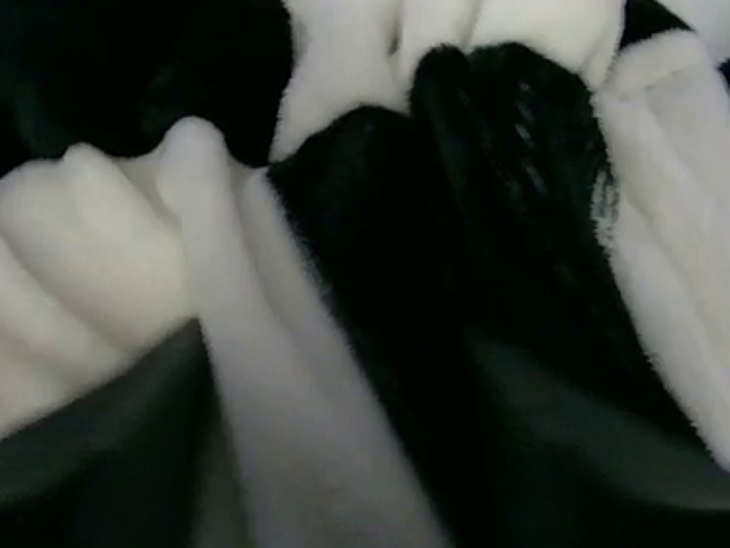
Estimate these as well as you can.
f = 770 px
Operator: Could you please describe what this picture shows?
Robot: It shows a close-up of soft, fuzzy fabric with black and creamy white areas lying in loose folds, with blurry dark shapes along the bottom edge that are probably the gripper's fingers.
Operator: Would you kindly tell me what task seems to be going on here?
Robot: The gripper seems to be handling or about to grasp a soft, plush cloth, though the exact goal isn't clear.
Operator: How distant is the point seen at (300,149) from pixel (67,494) in centimetres? No need to be exact. Tell me briefly.
Robot: About 8 cm.
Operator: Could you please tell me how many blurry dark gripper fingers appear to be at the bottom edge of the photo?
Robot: There appear to be two, one at the lower left and one at the lower right.
Operator: How long would a straight line from pixel (402,490) to pixel (464,30) be in centimetres? No need to be exact. Tell me briefly.
Robot: Roughly 8 cm.
Operator: Based on this photo, what's the distance between pixel (374,408) and pixel (431,42) in centimetres? No need to be exact. Tell me briefly.
Robot: About 7 cm.
